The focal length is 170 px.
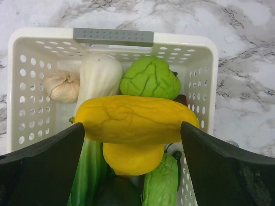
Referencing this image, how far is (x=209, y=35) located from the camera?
245mm

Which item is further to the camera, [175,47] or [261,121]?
[261,121]

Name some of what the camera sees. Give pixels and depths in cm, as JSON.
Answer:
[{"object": "green leafy vegetable", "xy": [150, 78], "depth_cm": 17.9}, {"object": "white basket", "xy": [43, 35], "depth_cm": 16.6}, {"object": "cucumber", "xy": [161, 185], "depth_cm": 20.3}]

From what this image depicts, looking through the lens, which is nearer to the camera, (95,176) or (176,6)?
(95,176)

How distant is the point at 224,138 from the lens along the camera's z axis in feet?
0.83

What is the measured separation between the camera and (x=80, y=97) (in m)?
0.20

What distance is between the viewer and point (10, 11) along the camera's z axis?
0.807 ft

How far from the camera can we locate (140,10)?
244 millimetres

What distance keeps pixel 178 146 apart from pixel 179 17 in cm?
19.0

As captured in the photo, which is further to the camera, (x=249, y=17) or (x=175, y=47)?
(x=249, y=17)

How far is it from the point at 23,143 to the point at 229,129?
0.897 ft

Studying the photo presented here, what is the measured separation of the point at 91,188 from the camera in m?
0.20

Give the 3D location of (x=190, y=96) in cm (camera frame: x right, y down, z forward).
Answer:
(6.9, -1.0, 22.6)

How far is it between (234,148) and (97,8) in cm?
25.3

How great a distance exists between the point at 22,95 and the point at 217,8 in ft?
0.92

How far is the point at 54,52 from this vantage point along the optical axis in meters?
0.21

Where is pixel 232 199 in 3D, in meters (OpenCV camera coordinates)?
(0.039, 0.040, 0.070)

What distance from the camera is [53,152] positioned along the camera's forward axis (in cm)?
9.5
